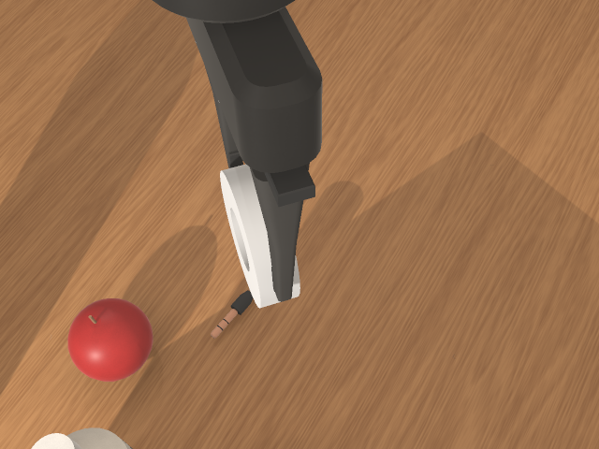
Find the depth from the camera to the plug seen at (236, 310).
60.2 cm
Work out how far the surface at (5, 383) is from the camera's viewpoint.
61.0 cm
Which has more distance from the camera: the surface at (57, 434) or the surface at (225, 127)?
the surface at (57, 434)
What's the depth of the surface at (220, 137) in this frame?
73.2 cm
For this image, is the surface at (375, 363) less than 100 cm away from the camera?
yep
